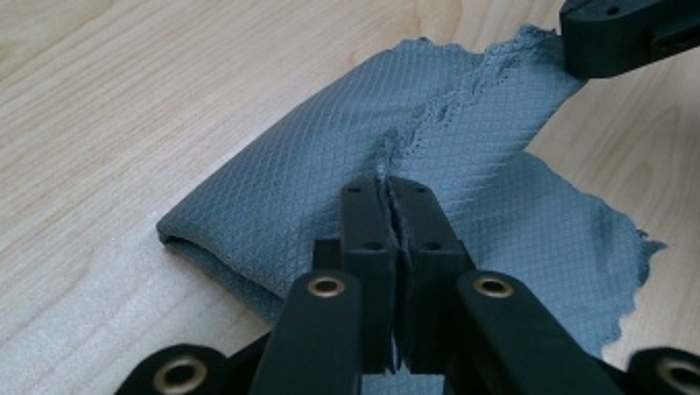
In terms of depth, which comes first from the camera: the spot at pixel x=185, y=127 or the spot at pixel x=106, y=236?
a. the spot at pixel x=106, y=236
b. the spot at pixel x=185, y=127
a
I'm checking: the spot at pixel x=112, y=11 further than 9.8 cm from the camera?
a. No
b. Yes
b
Give me the range from the camera to the spot at pixel x=454, y=371.
a. 1.7 cm
b. 7.5 cm
c. 3.6 cm
b
How far is the spot at pixel x=415, y=269 from where the picture was taken?
a. 10.8 cm
b. 15.4 cm
c. 7.6 cm
c
Which one is deeper in the image, the spot at pixel x=510, y=94 or the spot at pixel x=448, y=17?
a. the spot at pixel x=510, y=94
b. the spot at pixel x=448, y=17
b
